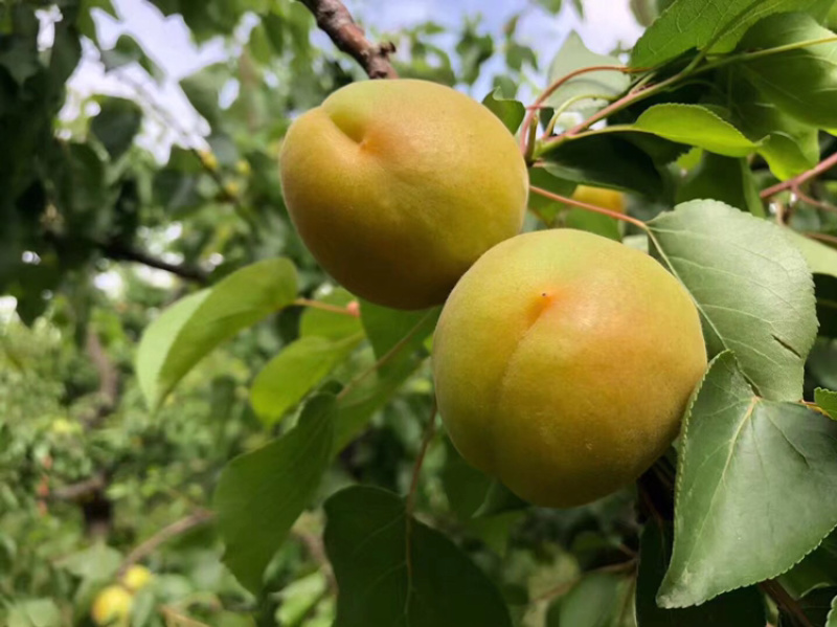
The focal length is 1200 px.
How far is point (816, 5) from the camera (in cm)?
25.7
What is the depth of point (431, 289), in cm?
24.6
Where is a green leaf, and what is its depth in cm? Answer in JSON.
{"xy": [272, 491], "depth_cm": 28.1}
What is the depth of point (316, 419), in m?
0.28
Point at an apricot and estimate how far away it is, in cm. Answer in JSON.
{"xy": [565, 365], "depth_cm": 21.2}
